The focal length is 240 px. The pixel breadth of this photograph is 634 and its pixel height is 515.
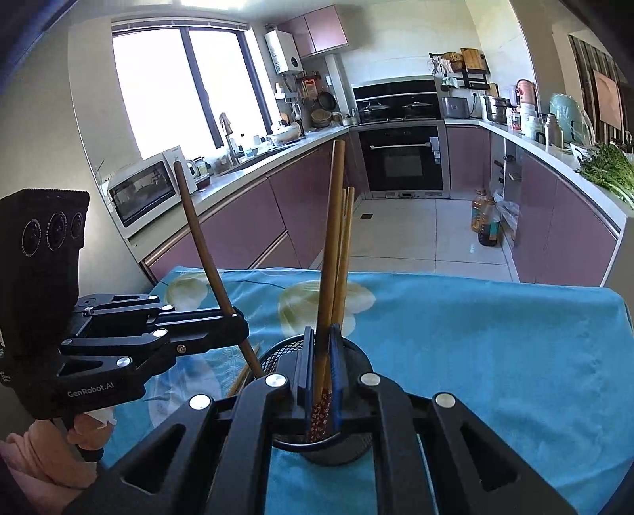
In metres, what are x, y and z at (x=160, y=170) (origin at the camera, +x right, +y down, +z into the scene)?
(-0.645, -0.423, 0.775)

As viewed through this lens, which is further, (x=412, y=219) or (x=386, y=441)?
(x=412, y=219)

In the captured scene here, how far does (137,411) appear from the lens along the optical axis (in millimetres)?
240

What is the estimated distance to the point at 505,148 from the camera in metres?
1.057

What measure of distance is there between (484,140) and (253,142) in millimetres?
1954

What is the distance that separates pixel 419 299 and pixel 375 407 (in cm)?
23.9

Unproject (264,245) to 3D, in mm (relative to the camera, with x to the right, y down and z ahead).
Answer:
(-257, -137, 1136)

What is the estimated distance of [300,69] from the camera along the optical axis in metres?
1.878

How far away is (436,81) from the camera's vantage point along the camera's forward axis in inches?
65.48

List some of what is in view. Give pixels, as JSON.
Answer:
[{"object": "lighter chopstick", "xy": [331, 254]}]

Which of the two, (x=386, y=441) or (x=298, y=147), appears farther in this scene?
(x=298, y=147)

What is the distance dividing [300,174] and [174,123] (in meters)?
0.968

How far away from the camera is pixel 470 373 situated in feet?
0.640

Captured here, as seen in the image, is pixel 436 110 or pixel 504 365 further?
pixel 436 110

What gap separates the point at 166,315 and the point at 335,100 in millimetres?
2952

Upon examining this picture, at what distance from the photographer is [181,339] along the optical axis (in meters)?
0.108

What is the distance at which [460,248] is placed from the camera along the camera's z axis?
1.484 m

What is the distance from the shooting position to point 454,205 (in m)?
1.947
